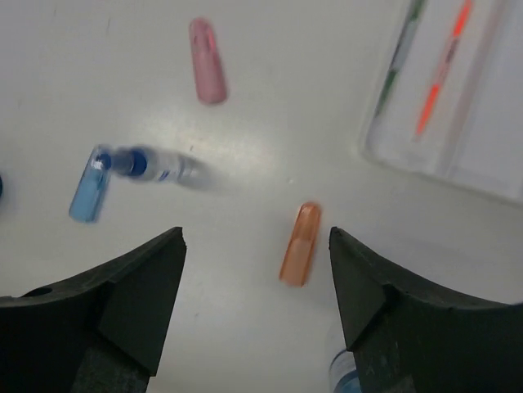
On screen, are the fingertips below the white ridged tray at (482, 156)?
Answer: Yep.
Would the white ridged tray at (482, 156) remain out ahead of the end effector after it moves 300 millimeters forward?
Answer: Nope.
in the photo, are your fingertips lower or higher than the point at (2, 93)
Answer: Lower.
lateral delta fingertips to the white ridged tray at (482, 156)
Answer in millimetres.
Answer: Right: 212 millimeters.
